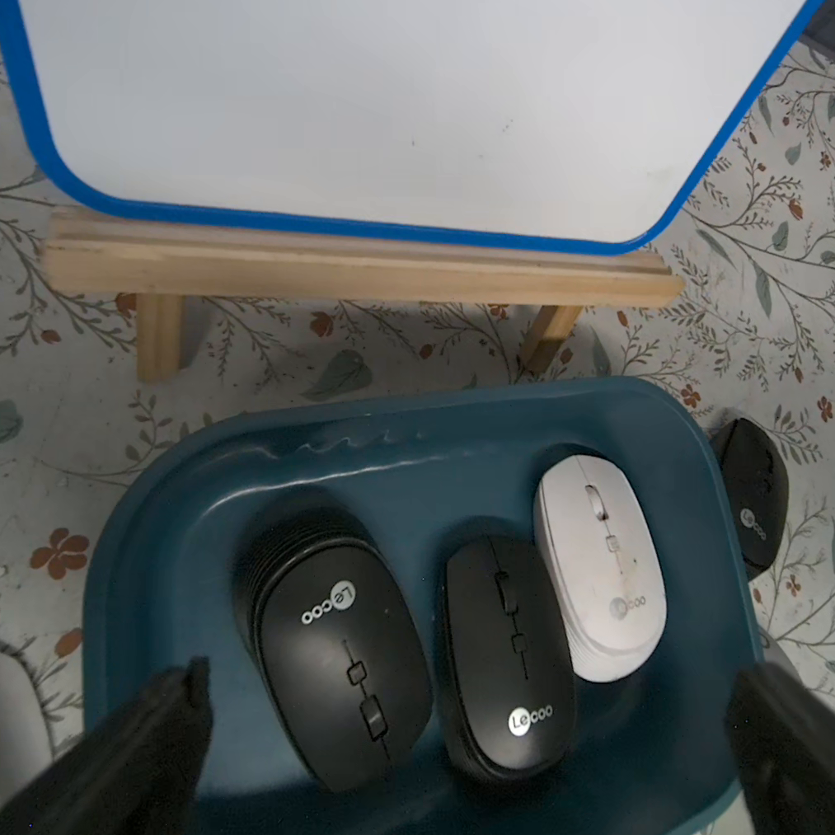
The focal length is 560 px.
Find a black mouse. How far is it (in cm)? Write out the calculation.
Position in the image: (340, 648)
Endpoints: (283, 524), (390, 767)
Size in the image = sqrt((390 - 283)^2 + (767 - 524)^2) = 266 px
Real size ≈ 9.6 cm
Depth = focal length * real size / size in the image = 560 * 9.6 / 266 = 20.2 cm
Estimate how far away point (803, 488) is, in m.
0.371
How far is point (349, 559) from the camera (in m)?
0.212
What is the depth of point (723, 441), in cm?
32.8
